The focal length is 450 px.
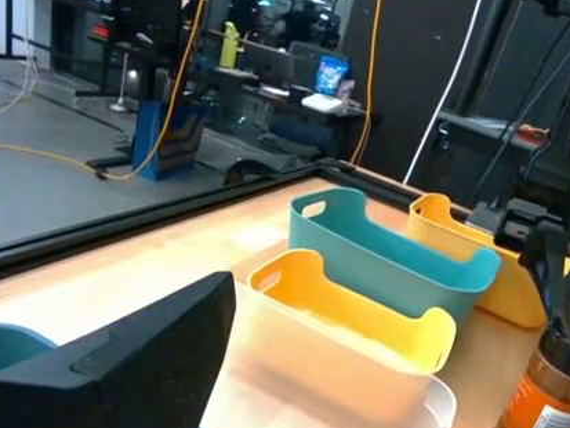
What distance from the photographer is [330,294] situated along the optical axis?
1.317ft

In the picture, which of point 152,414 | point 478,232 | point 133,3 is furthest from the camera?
point 133,3

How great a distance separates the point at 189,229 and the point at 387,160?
217.2 centimetres

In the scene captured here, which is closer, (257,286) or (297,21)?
(257,286)

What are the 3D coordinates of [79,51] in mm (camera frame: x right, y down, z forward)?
(-1849, -1478, 4339)

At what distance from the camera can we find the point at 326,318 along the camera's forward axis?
405mm

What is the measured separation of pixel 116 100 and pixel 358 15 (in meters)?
2.397

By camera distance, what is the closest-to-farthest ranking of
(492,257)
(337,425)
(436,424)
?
(436,424), (337,425), (492,257)

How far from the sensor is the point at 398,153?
2.507m

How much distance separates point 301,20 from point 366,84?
114.3 centimetres

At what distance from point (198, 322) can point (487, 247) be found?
0.435m

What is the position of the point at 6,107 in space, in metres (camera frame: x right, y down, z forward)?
(-2.037, -0.790, 3.586)

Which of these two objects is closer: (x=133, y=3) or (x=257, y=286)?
(x=257, y=286)

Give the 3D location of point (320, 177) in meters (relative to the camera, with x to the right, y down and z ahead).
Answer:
(0.069, -0.068, 0.829)

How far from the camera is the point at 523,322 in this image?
0.469 meters

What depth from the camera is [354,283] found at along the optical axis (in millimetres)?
400

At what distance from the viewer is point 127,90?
3.994 metres

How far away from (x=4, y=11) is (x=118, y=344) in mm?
5298

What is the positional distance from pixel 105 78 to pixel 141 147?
151.0 cm

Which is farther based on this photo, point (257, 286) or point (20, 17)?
point (20, 17)

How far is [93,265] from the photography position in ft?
1.392

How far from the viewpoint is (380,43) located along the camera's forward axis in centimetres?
246.4

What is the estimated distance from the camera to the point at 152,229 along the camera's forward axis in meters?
0.510
